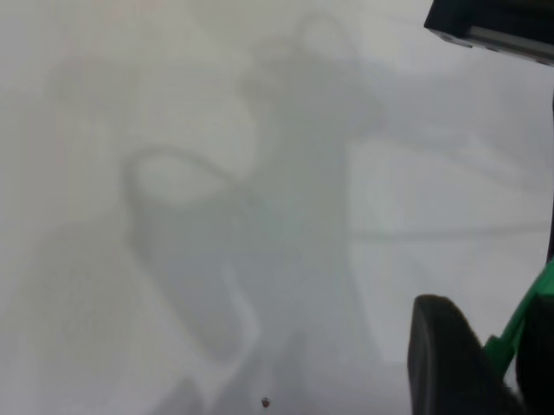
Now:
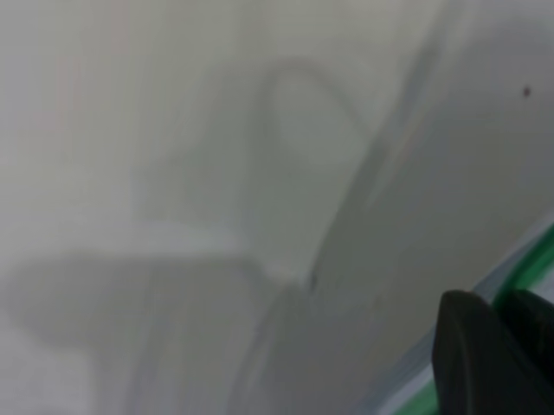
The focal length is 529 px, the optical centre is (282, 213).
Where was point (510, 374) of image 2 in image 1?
on the gripper
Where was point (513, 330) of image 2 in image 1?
on the gripper
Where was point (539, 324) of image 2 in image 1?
on the gripper
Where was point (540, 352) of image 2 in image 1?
on the gripper
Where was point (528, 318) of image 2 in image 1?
on the gripper
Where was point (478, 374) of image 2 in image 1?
on the gripper
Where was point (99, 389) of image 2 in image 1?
out of view
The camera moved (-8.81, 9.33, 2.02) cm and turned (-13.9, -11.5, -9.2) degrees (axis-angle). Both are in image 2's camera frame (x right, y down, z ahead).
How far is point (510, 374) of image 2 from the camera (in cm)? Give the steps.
Match in image 1: it moves with the camera, so can't triangulate
Depth: about 9.1 cm
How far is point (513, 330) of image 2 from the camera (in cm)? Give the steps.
Match in image 1: it moves with the camera, so can't triangulate
Depth: about 10.9 cm
